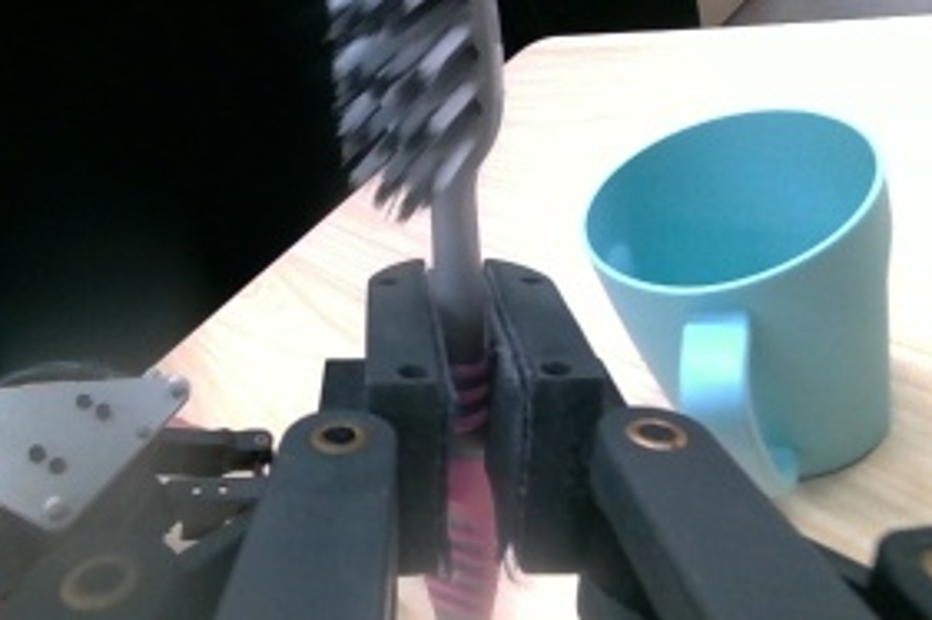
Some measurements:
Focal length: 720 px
(1) Which is closer to where the photo was taken from, the toothbrush or the teal mug?
Solution: toothbrush
(2) How big is the teal mug along its longest side (cm)? Just the number.
Solution: 12.1
(3) Judging from the image, how far is the toothbrush seen at (429,97) from the teal mug seen at (741,213) (cm)? Just the number.
Solution: 22.1
